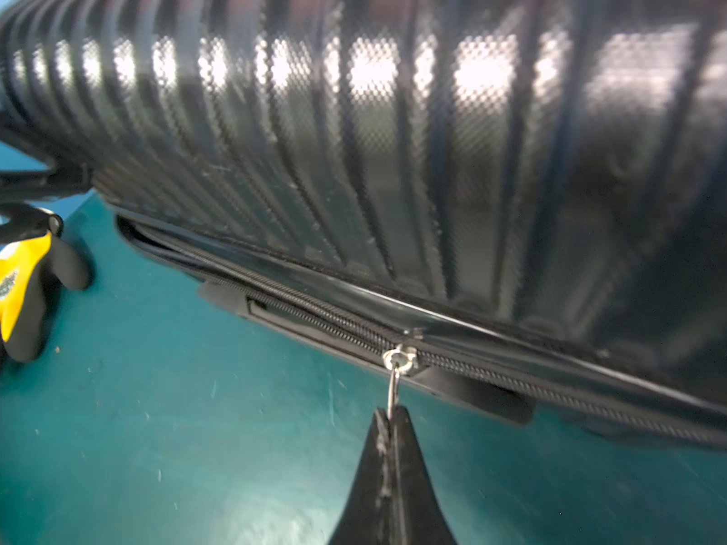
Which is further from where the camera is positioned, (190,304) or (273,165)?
(190,304)

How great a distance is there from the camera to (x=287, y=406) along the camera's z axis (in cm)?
24.6

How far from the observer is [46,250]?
0.38 meters

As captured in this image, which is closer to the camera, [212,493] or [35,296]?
[212,493]

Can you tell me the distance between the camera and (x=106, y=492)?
0.26 m

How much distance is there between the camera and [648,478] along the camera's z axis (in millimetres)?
165

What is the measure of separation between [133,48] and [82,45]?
0.02m

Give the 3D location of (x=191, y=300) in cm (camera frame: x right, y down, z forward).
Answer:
(-17.8, 2.7, 33.0)

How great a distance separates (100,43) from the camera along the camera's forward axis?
7.9 centimetres

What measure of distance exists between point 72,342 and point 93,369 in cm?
5.6

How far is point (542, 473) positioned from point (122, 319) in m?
0.41

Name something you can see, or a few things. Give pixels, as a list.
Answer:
- dark track [561, 391]
- silver slider [400, 359]

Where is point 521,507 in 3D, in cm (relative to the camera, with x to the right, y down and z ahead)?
(9.3, 12.8, 17.6)

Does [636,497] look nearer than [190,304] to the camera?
Yes

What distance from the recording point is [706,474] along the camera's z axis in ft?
0.52

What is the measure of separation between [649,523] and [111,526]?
1.158 feet

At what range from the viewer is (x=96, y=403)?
29.8 centimetres

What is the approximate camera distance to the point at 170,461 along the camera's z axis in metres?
0.25
